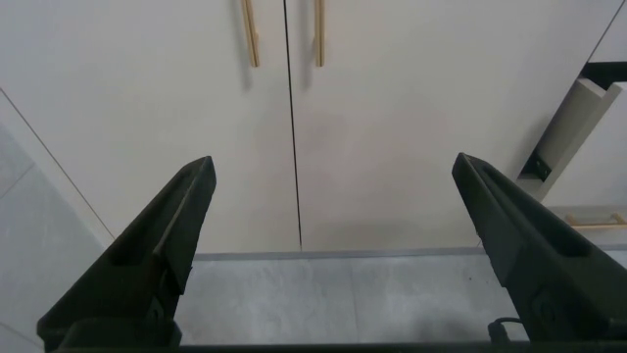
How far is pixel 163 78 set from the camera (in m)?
0.405

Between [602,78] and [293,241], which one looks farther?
[293,241]

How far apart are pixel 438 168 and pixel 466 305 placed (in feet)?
1.271

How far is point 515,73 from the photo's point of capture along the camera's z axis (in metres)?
0.410

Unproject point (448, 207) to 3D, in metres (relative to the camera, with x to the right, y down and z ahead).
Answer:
(0.249, 0.053, 0.586)

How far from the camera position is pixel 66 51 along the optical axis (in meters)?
0.380

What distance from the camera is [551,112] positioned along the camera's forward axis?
45.8cm

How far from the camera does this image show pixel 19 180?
486 millimetres

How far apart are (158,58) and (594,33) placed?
0.526 metres

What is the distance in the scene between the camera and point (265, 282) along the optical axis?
0.747 metres

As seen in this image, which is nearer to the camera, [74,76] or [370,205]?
[74,76]

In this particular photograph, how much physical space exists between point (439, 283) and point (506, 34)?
0.564 meters

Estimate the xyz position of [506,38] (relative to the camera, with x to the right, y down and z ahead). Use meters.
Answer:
(0.232, -0.167, 0.378)

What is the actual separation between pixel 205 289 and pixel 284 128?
0.475 m

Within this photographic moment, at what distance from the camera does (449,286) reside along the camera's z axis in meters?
0.743

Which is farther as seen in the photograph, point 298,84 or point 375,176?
point 375,176

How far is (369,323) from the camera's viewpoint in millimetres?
686

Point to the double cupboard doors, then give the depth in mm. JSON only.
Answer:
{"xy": [392, 118], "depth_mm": 451}
